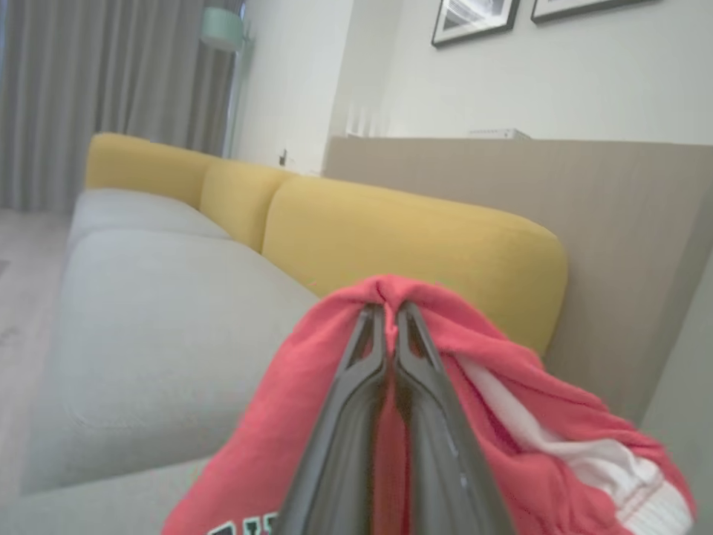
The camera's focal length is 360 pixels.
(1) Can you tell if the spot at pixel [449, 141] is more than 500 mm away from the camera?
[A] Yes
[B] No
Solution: A
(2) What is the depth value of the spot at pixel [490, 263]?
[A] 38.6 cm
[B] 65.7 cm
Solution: B
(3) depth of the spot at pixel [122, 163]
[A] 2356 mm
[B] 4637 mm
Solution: A
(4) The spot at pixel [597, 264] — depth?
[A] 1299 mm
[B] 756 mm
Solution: B
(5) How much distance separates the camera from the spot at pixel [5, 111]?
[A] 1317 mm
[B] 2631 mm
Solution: B
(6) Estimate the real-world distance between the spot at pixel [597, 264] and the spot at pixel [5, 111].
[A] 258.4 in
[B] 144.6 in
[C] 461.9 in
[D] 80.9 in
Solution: B
